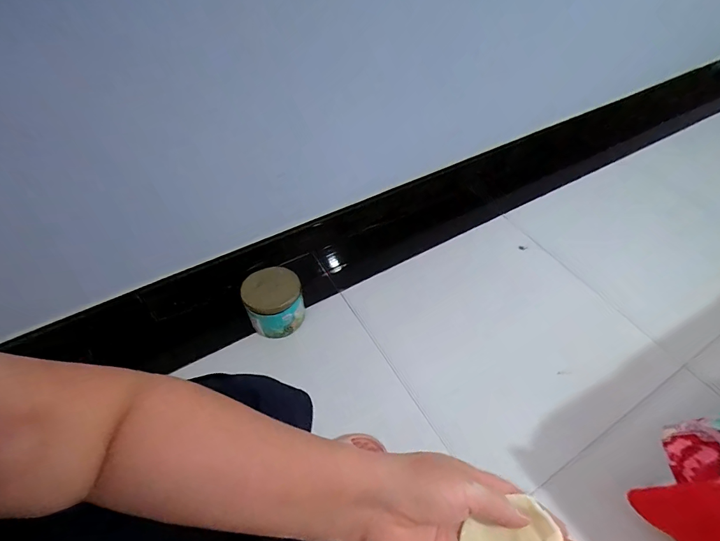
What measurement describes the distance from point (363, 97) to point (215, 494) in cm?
67.8

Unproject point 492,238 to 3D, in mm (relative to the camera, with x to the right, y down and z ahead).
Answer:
(393, -95, 1083)

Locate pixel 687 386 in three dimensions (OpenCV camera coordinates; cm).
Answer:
(74.5, 26.4, 83.3)

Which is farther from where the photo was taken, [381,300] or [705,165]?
[705,165]

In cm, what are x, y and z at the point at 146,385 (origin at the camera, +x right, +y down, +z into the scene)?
(-16.5, 8.9, 28.3)

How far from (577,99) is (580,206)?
371 millimetres

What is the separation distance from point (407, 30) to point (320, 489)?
0.723 metres

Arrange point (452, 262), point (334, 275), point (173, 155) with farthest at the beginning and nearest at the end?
point (334, 275), point (452, 262), point (173, 155)

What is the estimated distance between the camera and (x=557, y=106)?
1.222 metres

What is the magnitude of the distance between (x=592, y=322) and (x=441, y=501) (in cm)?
86.7

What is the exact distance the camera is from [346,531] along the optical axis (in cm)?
23.8

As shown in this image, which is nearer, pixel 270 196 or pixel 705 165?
pixel 270 196

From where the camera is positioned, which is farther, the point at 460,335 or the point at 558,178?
the point at 558,178

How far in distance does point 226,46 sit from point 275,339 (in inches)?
27.17

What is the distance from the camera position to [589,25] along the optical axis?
3.559ft

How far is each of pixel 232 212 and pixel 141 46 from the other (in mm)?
536

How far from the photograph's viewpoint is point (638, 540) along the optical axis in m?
0.632

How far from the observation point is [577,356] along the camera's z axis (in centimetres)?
86.5

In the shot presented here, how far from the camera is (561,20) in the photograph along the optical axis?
102.5 centimetres

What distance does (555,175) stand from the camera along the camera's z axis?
1451 mm

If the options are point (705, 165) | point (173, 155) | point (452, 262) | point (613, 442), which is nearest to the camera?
point (173, 155)

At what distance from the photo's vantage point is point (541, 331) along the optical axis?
2.942ft

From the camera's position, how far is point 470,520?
0.268 m
